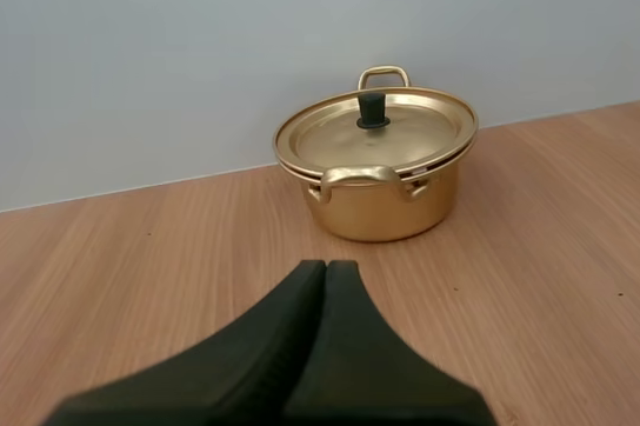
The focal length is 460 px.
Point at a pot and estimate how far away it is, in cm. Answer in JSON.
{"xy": [373, 153], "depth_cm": 34.2}
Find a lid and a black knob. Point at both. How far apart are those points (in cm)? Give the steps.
Lid: at (407, 130), depth ≈ 36.8 cm
Black knob: at (373, 118), depth ≈ 37.2 cm
Offset across the image ≈ 2.9 cm
Depth offset = 37.2 − 36.8 = 0.4 cm
Total distance = √(offset across the image² + depth offset²) = √(2.9² + 0.4²) = 2.9 cm
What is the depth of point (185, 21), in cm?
41.9
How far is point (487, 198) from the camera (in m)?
0.405
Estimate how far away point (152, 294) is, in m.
0.339
